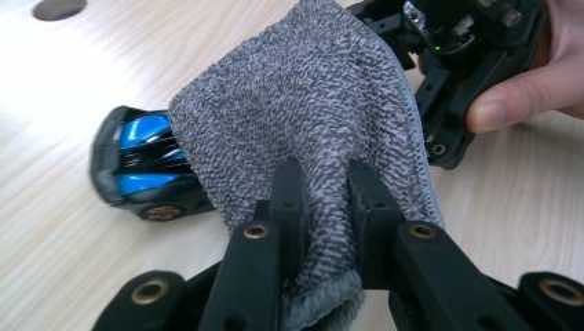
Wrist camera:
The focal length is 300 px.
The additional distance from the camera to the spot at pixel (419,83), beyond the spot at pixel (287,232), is 6.7 inches.
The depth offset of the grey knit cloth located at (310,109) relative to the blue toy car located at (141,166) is -2.7 inches.
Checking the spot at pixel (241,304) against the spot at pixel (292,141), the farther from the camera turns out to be the spot at pixel (292,141).
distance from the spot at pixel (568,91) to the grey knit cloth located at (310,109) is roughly 4.8 inches
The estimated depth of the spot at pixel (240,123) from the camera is 4.8 inches.
